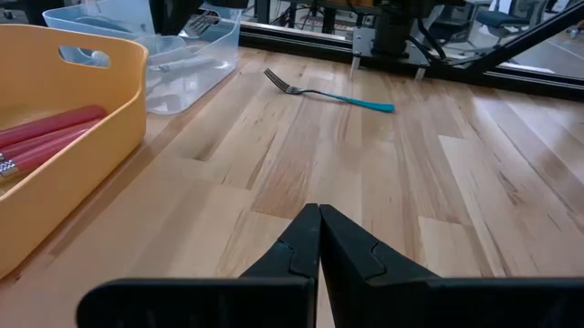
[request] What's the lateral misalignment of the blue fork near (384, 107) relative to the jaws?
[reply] Right 0.104 m.
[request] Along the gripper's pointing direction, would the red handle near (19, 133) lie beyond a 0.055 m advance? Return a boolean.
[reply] True
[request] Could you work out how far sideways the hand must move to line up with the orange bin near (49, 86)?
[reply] Left 0.235 m.
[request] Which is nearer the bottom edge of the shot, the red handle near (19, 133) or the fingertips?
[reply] The fingertips.
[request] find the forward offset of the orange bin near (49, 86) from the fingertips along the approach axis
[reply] 0.180 m.
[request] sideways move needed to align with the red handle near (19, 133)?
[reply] Left 0.216 m.
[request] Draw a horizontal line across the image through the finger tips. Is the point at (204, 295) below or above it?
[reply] Below.
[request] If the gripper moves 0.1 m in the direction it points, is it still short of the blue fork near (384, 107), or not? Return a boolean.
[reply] True
